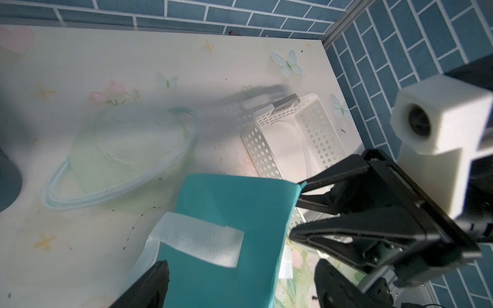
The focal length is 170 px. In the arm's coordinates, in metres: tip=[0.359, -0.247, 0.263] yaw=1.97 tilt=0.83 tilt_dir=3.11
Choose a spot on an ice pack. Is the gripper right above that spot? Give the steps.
Ice pack: pixel (127, 152)
Going straight down, the gripper lands at: (183, 230)
Offset right in the image ≈ -0.105 m
Offset up in the image ≈ 0.125 m
Image right, in the arm's axes = (cos(yaw), sin(yaw)) = (cos(1.97), sin(1.97)) = (-0.389, 0.921)
Image up, in the arm's axes = (-sin(yaw), cos(yaw)) = (-0.921, -0.389)
Move = offset right · image right + offset up · image up = -0.105 · (-0.389, 0.921) + 0.125 · (-0.921, -0.389) = (-0.074, -0.145) m
Goal = tip + move = (0.359, -0.247) + (-0.074, -0.145) = (0.285, -0.392) m
Length of the move = √((-0.074)² + (-0.145)²) = 0.163 m
Lined up (within 0.02 m)? 0.163 ≥ 0.02, so no
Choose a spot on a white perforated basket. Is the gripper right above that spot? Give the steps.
White perforated basket: pixel (288, 139)
Going straight down, the gripper lands at: (183, 230)
Offset right in the image ≈ 0.255 m
Offset up in the image ≈ 0.207 m
Image right, in the arm's axes = (cos(yaw), sin(yaw)) = (cos(1.97), sin(1.97)) = (-0.389, 0.921)
Image up, in the arm's axes = (-sin(yaw), cos(yaw)) = (-0.921, -0.389)
Move = offset right · image right + offset up · image up = 0.255 · (-0.389, 0.921) + 0.207 · (-0.921, -0.389) = (-0.290, 0.154) m
Goal = tip + move = (0.359, -0.247) + (-0.290, 0.154) = (0.069, -0.093) m
Length of the move = √((-0.290)² + 0.154²) = 0.328 m
Lined up (within 0.02 m)? 0.328 ≥ 0.02, so no
